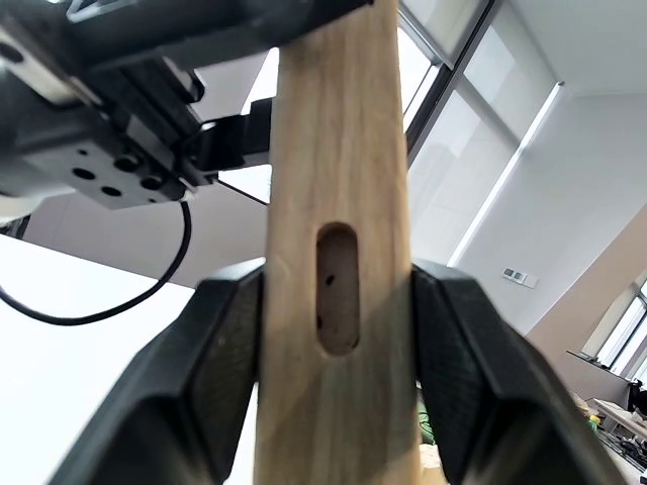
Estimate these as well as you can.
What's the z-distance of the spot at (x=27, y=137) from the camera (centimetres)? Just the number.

11.4

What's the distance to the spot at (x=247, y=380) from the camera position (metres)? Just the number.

0.077

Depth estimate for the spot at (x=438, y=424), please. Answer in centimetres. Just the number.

7.0

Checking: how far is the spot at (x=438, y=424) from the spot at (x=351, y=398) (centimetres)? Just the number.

2.1

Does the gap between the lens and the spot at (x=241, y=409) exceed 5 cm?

yes

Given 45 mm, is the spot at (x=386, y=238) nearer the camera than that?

no

